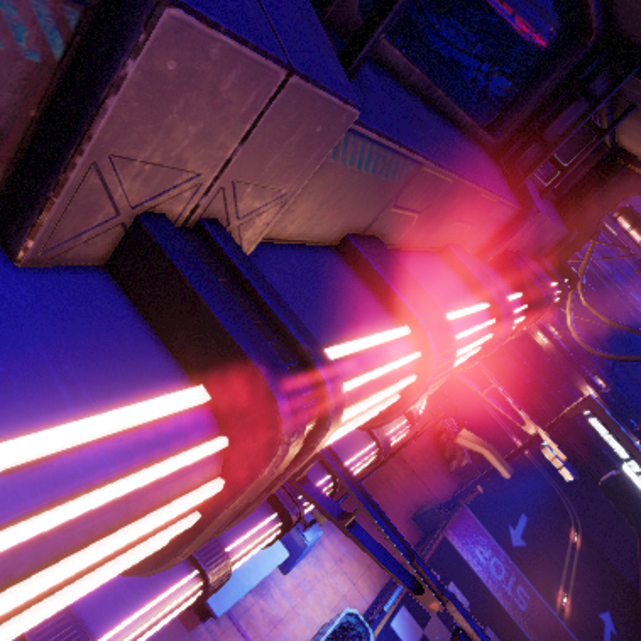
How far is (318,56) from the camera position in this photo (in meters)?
1.76

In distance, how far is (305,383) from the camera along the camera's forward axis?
161 centimetres

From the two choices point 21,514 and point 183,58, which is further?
point 183,58

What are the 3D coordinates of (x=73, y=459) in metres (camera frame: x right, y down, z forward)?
(-0.50, 0.29, 1.20)

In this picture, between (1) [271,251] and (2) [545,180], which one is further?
(2) [545,180]

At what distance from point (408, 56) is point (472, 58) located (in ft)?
2.85

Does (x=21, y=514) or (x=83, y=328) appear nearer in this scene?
(x=21, y=514)

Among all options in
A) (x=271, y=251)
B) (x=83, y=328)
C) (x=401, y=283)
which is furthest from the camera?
(x=401, y=283)

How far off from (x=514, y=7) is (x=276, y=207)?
284cm

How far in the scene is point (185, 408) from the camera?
4.86 feet

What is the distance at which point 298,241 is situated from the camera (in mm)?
2711

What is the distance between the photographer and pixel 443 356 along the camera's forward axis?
294 cm

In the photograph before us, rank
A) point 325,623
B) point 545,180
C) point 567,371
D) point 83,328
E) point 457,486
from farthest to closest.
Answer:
point 567,371, point 457,486, point 325,623, point 545,180, point 83,328

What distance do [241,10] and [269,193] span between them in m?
0.61

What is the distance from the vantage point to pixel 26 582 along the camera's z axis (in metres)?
1.10

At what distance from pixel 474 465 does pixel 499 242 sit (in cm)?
1979

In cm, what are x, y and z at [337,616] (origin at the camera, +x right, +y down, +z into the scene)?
(45, 703, 1245)

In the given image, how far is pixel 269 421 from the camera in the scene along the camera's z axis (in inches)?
57.2

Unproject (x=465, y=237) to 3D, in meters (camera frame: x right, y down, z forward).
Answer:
(1.35, -0.75, 4.84)

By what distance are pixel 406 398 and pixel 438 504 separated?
53.6ft

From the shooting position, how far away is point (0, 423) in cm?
116

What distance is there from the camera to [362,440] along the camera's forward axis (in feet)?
34.7

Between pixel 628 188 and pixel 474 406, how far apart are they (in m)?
20.5
